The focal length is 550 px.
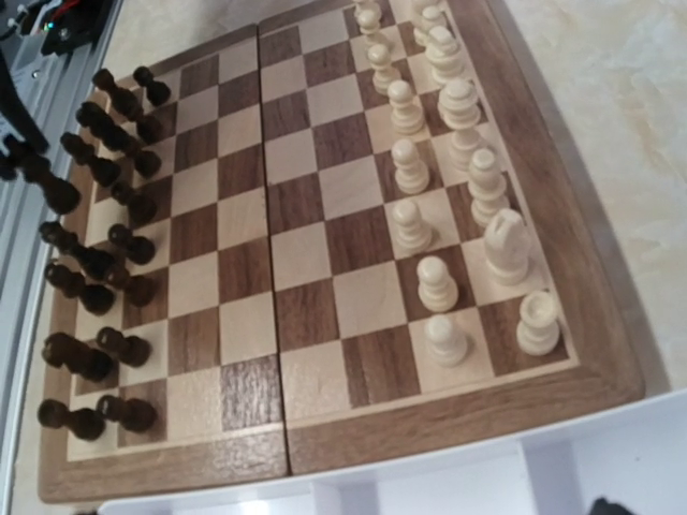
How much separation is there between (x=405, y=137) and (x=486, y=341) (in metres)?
0.11

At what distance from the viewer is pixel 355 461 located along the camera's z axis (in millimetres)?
208

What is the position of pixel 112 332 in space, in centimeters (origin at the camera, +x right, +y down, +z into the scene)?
(-10.6, 3.5, 24.4)

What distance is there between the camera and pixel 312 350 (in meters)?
0.23

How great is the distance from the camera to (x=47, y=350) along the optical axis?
235 mm

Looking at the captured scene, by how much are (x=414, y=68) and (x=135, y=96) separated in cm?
19.6

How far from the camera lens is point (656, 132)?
0.26 meters

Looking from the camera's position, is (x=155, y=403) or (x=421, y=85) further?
(x=421, y=85)

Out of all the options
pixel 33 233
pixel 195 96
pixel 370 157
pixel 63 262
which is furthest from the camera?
pixel 33 233

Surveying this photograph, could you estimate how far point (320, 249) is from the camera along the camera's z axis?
0.26 metres

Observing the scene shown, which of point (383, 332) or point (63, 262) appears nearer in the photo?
point (383, 332)

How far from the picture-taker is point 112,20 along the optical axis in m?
0.47

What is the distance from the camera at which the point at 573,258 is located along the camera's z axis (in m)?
0.22

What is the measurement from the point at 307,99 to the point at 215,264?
10.8cm

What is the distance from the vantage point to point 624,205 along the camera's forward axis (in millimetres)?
245

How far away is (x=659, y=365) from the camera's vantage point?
21.0 centimetres

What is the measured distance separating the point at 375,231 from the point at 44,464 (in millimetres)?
207

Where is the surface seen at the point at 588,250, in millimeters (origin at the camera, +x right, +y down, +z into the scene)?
(104, -3, 216)

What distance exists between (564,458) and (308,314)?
0.12 m

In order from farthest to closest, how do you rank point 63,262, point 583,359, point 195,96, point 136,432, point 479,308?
point 195,96 > point 63,262 > point 136,432 > point 479,308 > point 583,359

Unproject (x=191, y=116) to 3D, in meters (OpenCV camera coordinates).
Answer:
(-0.091, -0.088, 0.329)

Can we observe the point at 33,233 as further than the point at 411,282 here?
Yes

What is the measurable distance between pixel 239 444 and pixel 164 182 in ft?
0.53
